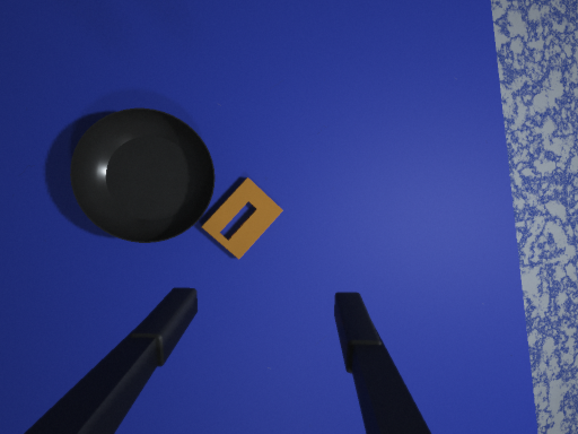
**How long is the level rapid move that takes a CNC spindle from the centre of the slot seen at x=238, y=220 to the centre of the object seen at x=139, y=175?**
9 cm

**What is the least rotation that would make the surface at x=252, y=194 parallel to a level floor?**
0°

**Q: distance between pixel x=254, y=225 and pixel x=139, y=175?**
11 cm

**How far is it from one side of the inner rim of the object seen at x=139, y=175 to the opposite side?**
11 cm

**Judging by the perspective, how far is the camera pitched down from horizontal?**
77°

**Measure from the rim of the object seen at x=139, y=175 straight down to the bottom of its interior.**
2 cm

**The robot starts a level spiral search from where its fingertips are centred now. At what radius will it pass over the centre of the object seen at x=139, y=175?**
9 cm

